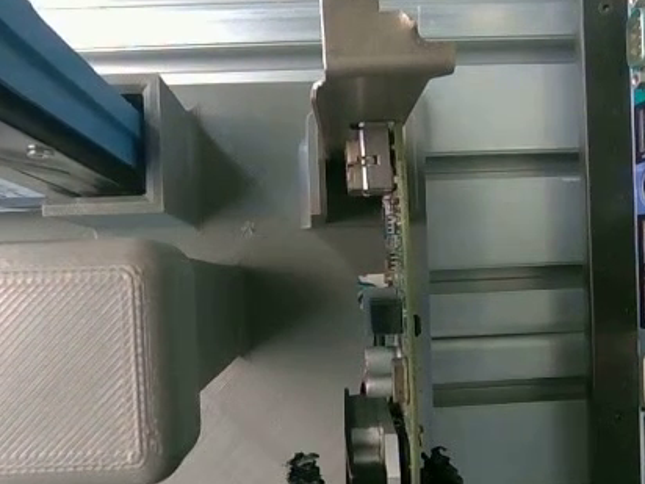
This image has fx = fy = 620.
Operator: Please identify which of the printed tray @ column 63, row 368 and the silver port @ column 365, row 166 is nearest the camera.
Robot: the printed tray
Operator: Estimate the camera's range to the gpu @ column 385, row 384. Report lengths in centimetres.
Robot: 14.2 centimetres
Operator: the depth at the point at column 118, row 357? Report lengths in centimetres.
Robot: 6.8 centimetres
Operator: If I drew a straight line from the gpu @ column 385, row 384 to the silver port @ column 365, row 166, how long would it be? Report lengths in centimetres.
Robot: 5.1 centimetres
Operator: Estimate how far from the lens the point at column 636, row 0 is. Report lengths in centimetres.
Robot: 19.2 centimetres
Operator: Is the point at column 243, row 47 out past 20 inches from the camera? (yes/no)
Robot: no
